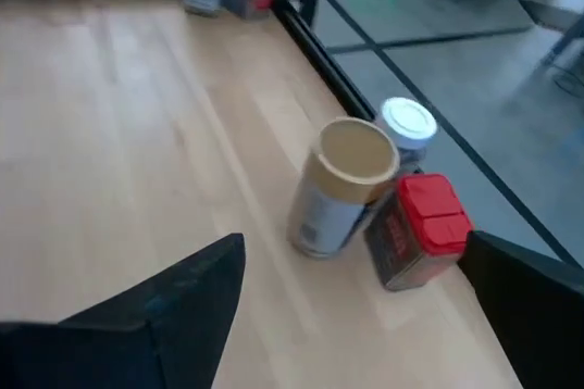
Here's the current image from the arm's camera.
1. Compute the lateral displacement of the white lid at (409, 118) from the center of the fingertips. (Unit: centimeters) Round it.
6 cm to the right
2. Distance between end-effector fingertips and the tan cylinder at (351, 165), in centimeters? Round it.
about 13 cm
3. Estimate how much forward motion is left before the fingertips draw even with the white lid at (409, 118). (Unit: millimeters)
about 181 mm
